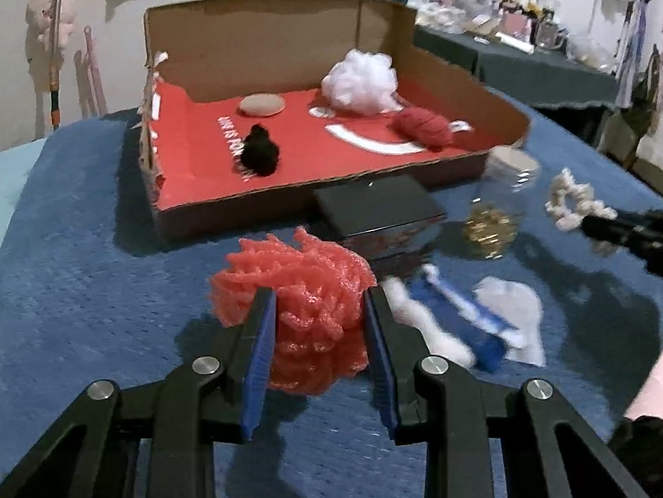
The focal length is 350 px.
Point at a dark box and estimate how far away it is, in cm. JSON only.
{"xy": [385, 218], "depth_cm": 17.8}
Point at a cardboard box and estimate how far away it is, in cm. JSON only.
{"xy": [233, 47], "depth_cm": 40.5}
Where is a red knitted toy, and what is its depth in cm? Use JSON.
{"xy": [421, 125], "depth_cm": 36.6}
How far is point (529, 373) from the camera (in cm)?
16.8
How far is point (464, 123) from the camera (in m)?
0.367
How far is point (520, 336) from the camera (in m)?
0.171
